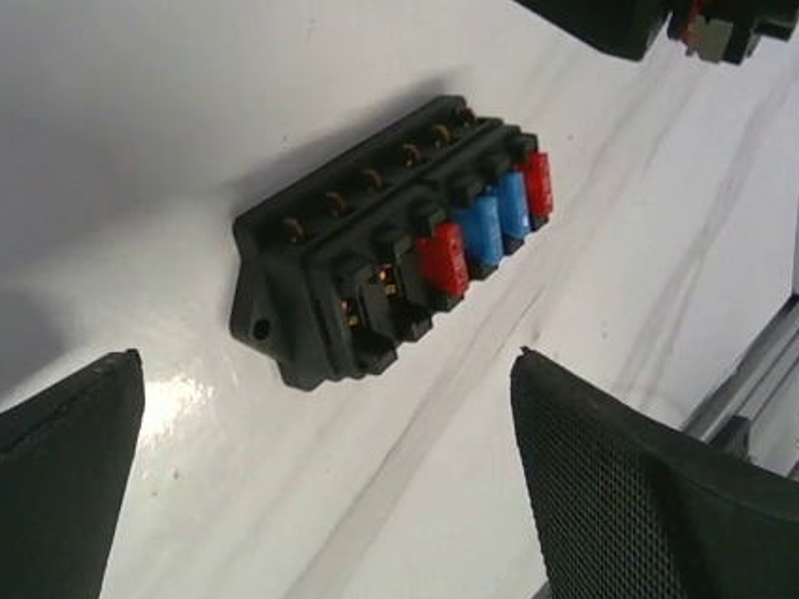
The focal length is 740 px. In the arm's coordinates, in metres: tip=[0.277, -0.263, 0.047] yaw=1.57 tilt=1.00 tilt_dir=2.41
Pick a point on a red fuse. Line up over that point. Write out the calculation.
Red fuse: pixel (445, 270)
Going straight down, the gripper lands at: (178, 323)
Offset right in the image ~ 0.059 m
Offset up in the image ~ 0.010 m
Image right, in the arm's axes = (cos(yaw), sin(yaw)) = (cos(1.57), sin(1.57)) = (0.001, 1.000)
Image up, in the arm's axes = (-sin(yaw), cos(yaw)) = (-1.000, 0.001)
Move = offset right * image right + offset up * image up = 0.059 * (0.001, 1.000) + 0.010 * (-1.000, 0.001) = (-0.010, 0.059) m
Target = tip + move = (0.277, -0.263) + (-0.010, 0.059) = (0.267, -0.204) m
Distance to move = sqrt((-0.010)**2 + 0.059**2) = 0.060 m
Lined up already (within 0.02 m)? 0.060 >= 0.02, so no
